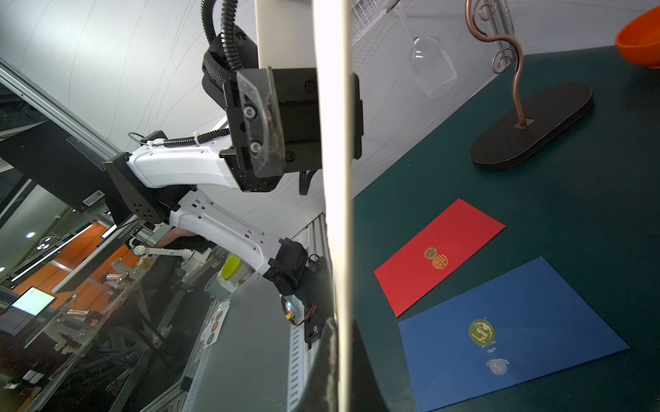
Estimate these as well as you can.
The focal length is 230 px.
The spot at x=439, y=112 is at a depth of 68.8 centimetres.
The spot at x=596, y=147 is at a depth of 35.4 centimetres.
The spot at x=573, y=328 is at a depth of 24.3 centimetres.
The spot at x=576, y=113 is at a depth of 39.5 centimetres.
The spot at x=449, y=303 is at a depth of 33.9 centimetres.
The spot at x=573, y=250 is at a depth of 28.8 centimetres.
